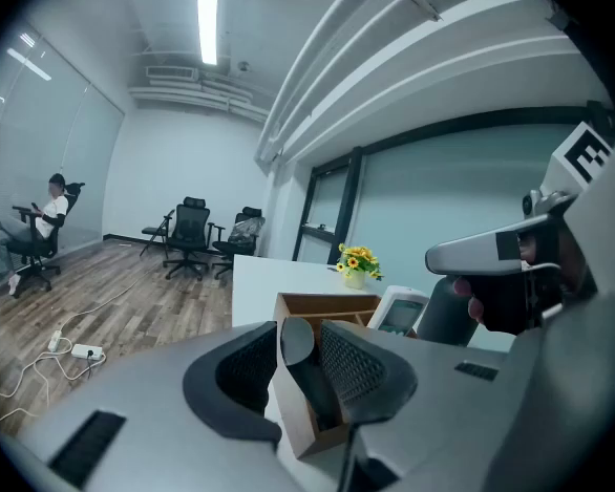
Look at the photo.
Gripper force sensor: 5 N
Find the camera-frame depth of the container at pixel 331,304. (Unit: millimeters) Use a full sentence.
The depth of the container at pixel 331,304 is 239 mm.
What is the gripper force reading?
5 N
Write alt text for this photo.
A gripper holds a dark object over a wooden box on a white table in an office-like room.
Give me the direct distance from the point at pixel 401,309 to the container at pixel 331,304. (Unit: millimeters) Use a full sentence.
Between the point at pixel 401,309 and the container at pixel 331,304, the distance is 106 mm.
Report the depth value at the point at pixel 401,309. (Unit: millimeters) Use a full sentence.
The z-distance from the camera to the point at pixel 401,309 is 162 mm.
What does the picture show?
A fisheye view of a gripper at a white table with a wooden box and yellow flowers, with office chairs and a seated person in the background.
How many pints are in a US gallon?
8 pints
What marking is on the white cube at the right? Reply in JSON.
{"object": "white cube", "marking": "black and white square fiducial-style pattern"}
